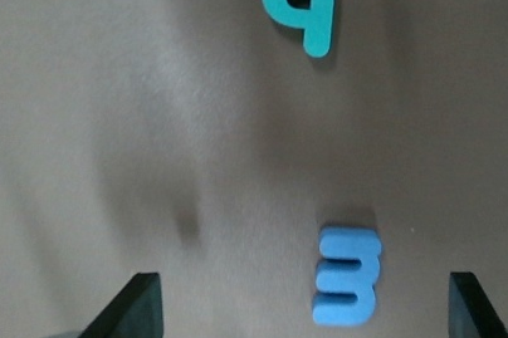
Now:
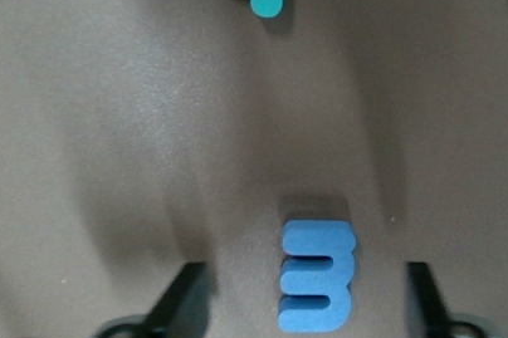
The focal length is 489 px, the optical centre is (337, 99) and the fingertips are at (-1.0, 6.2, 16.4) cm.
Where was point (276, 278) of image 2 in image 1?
[311, 276]
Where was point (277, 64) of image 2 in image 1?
[320, 95]
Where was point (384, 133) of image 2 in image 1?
[408, 156]
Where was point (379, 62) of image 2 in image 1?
[406, 96]
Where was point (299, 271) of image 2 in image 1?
[333, 272]
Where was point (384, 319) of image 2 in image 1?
[400, 316]
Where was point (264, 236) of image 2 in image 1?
[303, 240]
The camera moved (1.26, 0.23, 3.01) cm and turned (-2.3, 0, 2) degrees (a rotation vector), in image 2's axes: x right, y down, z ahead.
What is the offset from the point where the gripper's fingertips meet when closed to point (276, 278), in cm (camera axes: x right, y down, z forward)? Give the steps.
In image 1: (311, 276)
Lens distortion: small
Without the rotation = (311, 276) rotated by (2.3, 0, -2) degrees = (317, 255)
Disparity in x = 317 - 276 = 41 px
Pixels from centre = 317 - 337 = -20 px
Depth = (focal length × move right - pixels from centre × move ahead) / disparity = (489 × 1.26 - (-20) × 3.01) / 41 = (616.14 - (-60.2)) / 41 = 676.34 / 41 = 16.5 cm
Right of the camera = (x - centre x) × depth / focal length = (276 - 337) × 16.5 / 489 = -2.1 cm
Down from the camera = (y - centre y) × depth / focal length = (278 - 99) × 16.5 / 489 = 6.0 cm
Offset = (right, down, depth) - fingertips = (-2.1, 6.0, 16.5) - (-1.0, 6.2, 16.4) = (-1.1, -0.2, 0.1) cm
Between the fingers? yes
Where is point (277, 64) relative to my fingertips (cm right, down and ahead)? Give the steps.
In image 1: (320, 95)
Lens distortion: small
Without the rotation = (320, 95) rotated by (2.3, 0, -2) degrees = (320, 76)
Disparity in x = 320 - 277 = 43 px
Pixels from centre = 320 - 337 = -17 px
Depth = (focal length × move right - pixels from centre × move ahead) / disparity = (489 × 1.26 - (-17) × 3.01) / 43 = (616.14 - (-51.17)) / 43 = 667.31 / 43 = 15.5 cm
Right of the camera = (x - centre x) × depth / focal length = (277 - 337) × 15.5 / 489 = -1.9 cm
Down from the camera = (y - centre y) × depth / focal length = (64 - 99) × 15.5 / 489 = -1.1 cm
Offset = (right, down, depth) - fingertips = (-1.9, -1.1, 15.5) - (-1.0, 6.2, 16.4) = (-0.9, -7.3, -0.9) cm
Between the fingers? no
